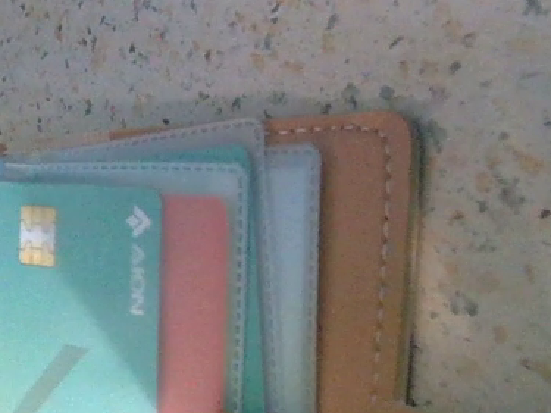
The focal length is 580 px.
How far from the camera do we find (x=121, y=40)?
4.96 inches

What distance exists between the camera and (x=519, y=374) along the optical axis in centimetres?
7.2

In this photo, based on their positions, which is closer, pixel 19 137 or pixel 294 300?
pixel 294 300

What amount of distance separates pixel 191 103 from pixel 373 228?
0.05m

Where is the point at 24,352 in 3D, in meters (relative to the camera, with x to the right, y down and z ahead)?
(-0.048, 0.028, 0.105)

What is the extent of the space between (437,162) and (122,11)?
81mm

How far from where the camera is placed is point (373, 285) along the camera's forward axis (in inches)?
3.19

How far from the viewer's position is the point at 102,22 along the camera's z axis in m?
0.13

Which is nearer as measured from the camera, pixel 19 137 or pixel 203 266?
pixel 203 266

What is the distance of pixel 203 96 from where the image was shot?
0.11 metres

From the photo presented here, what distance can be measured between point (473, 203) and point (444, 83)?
0.02 m

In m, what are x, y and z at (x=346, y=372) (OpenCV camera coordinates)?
(0.010, 0.024, 0.083)

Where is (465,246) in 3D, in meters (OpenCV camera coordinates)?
(0.024, 0.005, 0.077)

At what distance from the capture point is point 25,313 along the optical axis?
0.343 feet

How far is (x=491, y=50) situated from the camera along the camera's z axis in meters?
0.08

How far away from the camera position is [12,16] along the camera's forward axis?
161 mm

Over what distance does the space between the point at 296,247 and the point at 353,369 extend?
0.02 m

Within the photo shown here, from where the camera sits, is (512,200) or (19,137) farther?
(19,137)

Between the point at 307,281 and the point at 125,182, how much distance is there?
36 millimetres

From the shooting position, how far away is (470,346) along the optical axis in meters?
0.08
